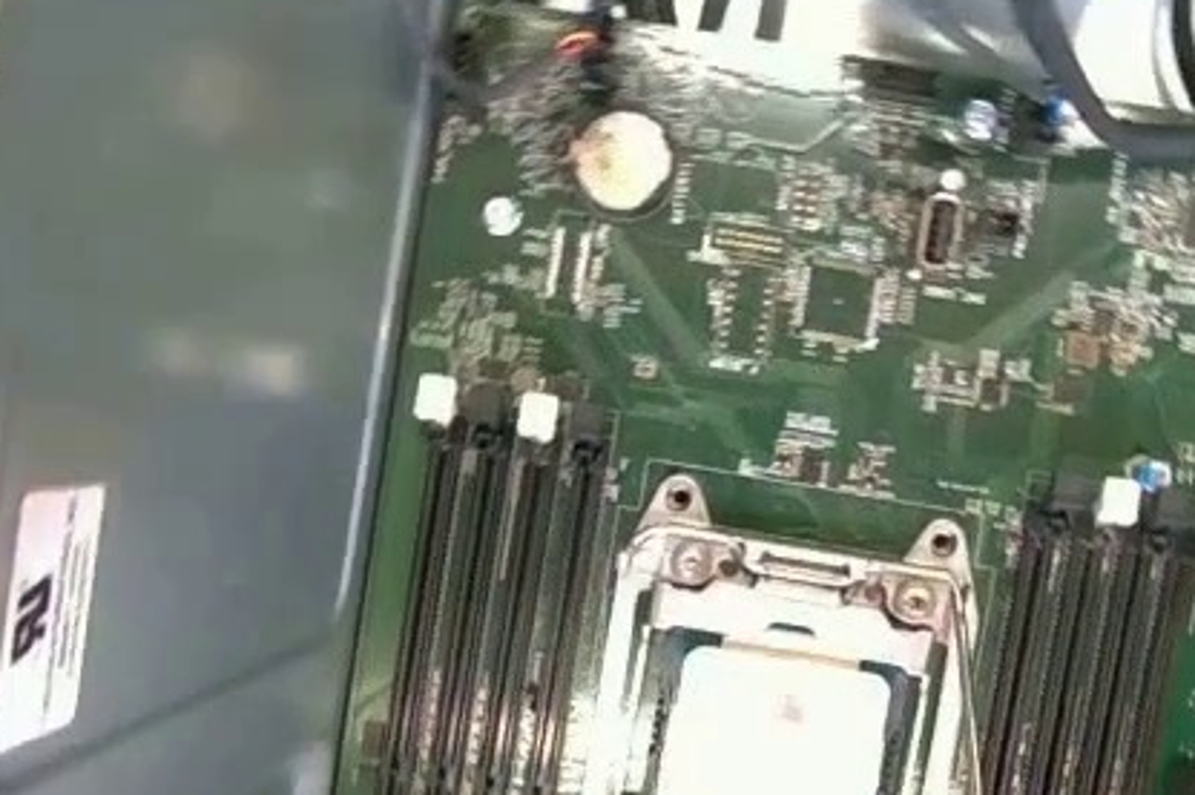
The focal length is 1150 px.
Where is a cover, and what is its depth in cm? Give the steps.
Location: (788, 586)
Edges: (593, 713), (977, 770)
Span in the image = sqrt((977 - 593)^2 + (770 - 713)^2) = 388 px
Actual span ≈ 8.1 cm
Depth = focal length * actual span / span in the image = 1150 * 8.1 / 388 = 24.0 cm
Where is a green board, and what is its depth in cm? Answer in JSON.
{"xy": [949, 322], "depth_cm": 23.7}
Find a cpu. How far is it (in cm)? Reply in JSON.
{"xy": [779, 736], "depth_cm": 23.2}
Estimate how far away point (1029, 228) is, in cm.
23.6
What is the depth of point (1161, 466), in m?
0.227
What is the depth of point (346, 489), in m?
0.227
